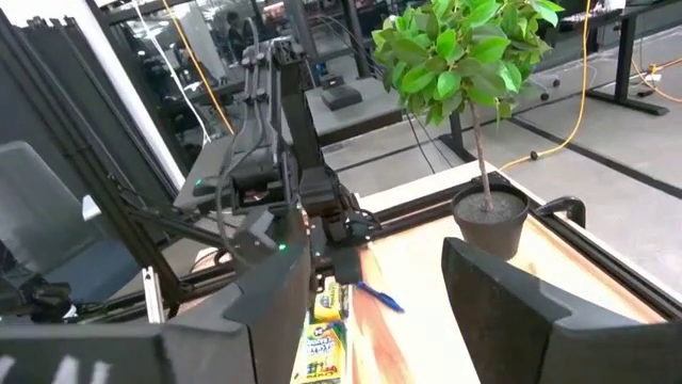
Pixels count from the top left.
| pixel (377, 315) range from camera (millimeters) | 564 |
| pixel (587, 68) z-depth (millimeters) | 3457 |
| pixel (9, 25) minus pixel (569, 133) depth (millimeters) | -2191 |
